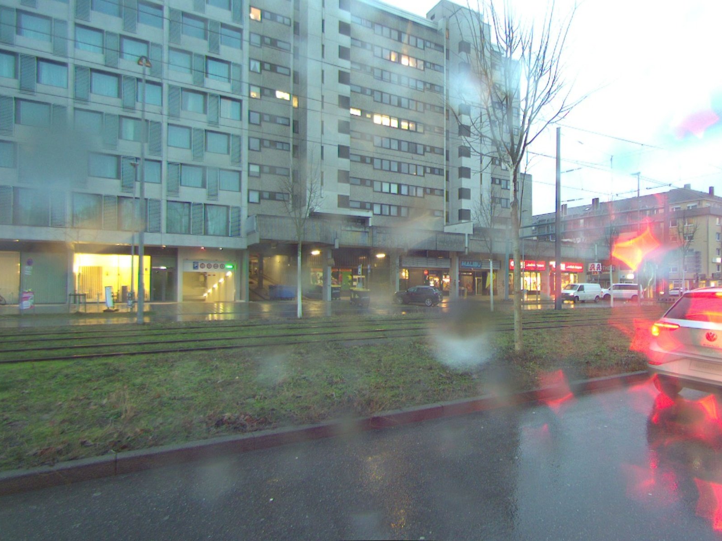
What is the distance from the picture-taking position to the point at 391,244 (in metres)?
44.1

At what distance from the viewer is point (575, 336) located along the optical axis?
998 cm

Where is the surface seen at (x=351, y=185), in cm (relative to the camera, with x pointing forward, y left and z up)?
(5446, 110, 995)

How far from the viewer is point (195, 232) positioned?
35.1m

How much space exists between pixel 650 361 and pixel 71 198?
36.1 meters

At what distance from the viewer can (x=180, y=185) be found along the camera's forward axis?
34813 mm

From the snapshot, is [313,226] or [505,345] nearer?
[505,345]

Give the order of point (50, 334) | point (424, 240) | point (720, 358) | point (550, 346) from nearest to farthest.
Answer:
point (720, 358), point (550, 346), point (50, 334), point (424, 240)

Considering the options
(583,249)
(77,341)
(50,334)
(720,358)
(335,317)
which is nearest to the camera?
(720,358)

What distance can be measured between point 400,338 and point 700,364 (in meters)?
5.44

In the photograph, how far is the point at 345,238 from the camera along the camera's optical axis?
1565 inches

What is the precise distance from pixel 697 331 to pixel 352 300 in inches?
1219

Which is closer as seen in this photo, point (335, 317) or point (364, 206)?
point (335, 317)

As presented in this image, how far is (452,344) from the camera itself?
8.79 meters

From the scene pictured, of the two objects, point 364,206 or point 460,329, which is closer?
point 460,329

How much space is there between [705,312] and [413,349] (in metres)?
4.72

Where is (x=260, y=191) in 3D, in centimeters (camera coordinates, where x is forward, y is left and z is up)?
(4953, 1089, 827)

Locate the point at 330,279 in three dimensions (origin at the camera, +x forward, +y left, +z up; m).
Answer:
(46.66, 3.15, -0.90)

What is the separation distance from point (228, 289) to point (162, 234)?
904 cm

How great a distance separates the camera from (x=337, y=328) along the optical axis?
1166 cm

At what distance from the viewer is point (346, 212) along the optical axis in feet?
154

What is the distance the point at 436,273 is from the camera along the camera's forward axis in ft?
175

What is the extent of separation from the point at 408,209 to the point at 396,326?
156 ft
